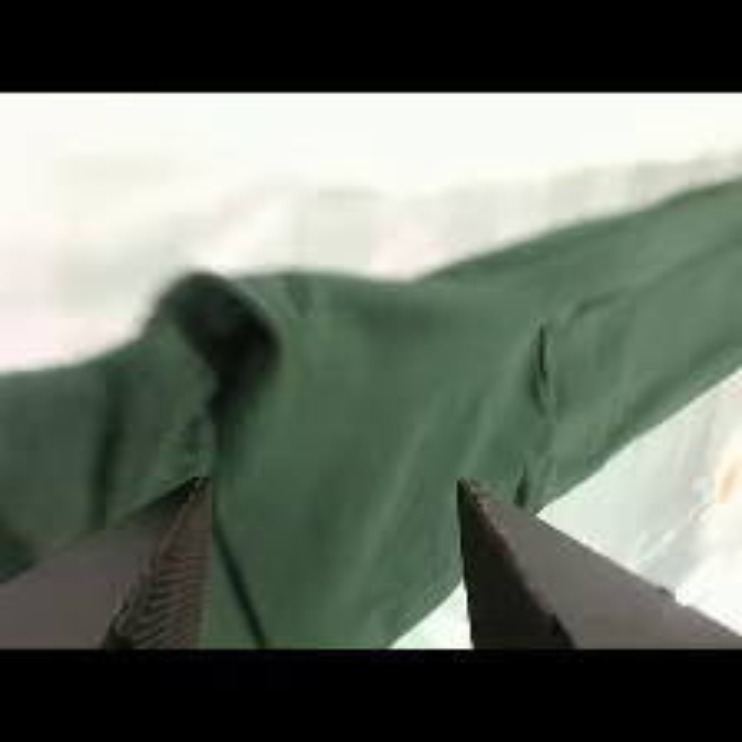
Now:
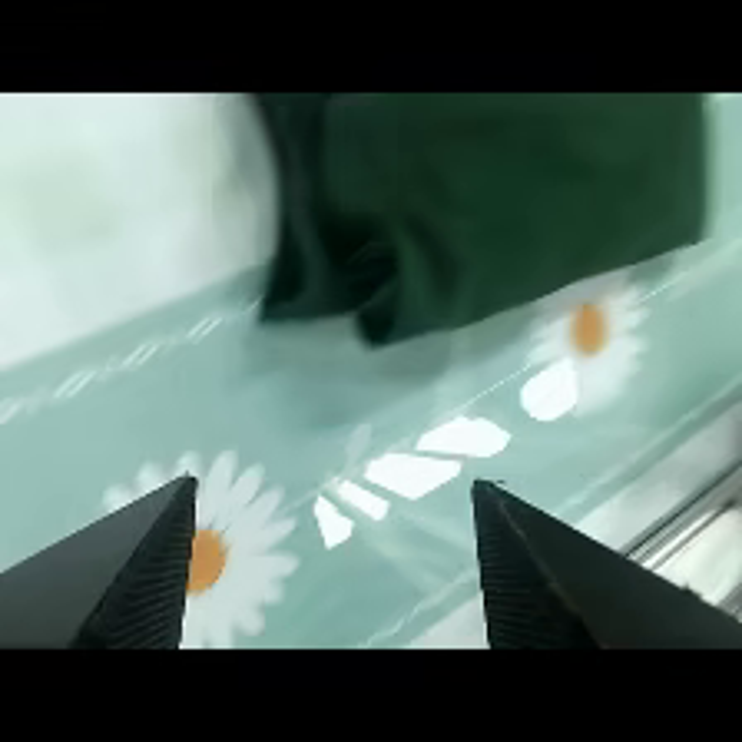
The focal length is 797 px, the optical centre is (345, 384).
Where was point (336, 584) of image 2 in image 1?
out of view
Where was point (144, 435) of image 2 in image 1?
out of view
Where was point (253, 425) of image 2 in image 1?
out of view
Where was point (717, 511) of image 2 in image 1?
out of view
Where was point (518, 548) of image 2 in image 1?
on the gripper
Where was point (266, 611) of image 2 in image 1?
out of view
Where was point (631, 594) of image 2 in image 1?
on the gripper
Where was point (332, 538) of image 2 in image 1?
out of view
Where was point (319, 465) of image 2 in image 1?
out of view
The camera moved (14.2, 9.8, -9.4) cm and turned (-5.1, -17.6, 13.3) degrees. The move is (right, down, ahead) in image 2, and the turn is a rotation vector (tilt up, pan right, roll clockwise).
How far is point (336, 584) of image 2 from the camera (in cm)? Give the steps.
In image 1: out of view, so can't triangulate
Depth by eye ~ 45.0 cm
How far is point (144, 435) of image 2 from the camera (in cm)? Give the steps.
In image 1: out of view, so can't triangulate
Depth by eye ~ 37.5 cm
